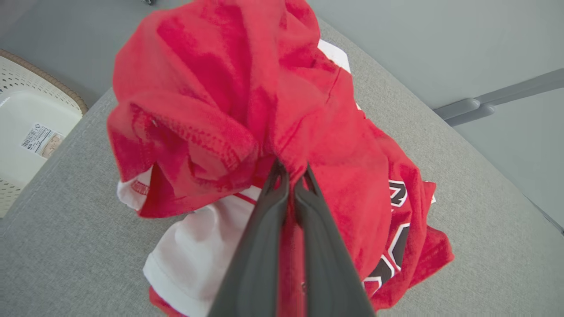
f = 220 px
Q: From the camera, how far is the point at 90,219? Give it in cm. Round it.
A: 16
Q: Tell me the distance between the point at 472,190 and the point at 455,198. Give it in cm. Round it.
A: 3
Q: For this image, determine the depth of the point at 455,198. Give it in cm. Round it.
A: 24
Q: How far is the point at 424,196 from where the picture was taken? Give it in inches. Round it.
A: 8
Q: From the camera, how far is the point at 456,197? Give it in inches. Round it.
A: 9
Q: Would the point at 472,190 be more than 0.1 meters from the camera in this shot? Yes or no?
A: yes
